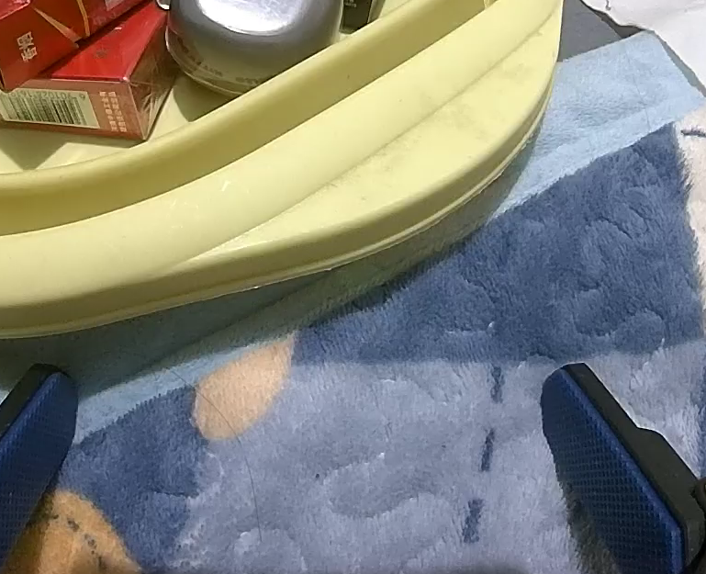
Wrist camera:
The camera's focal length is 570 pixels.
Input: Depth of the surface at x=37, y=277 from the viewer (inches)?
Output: ~3.3 inches.
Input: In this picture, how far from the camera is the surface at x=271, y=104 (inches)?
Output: ~4.4 inches.
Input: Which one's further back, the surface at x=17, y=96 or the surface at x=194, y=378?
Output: The surface at x=17, y=96.
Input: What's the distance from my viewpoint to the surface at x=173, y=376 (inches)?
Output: ~4.3 inches.
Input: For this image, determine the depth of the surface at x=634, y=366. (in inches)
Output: ~4.5 inches.
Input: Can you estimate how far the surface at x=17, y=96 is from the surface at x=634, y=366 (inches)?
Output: ~6.7 inches.
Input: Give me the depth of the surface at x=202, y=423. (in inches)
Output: ~4.1 inches.
